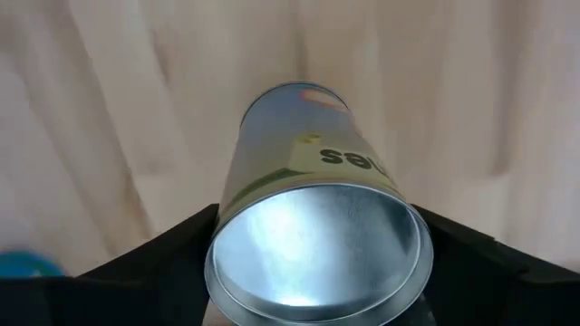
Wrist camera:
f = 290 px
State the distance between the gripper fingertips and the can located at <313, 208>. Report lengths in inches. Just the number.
0.7

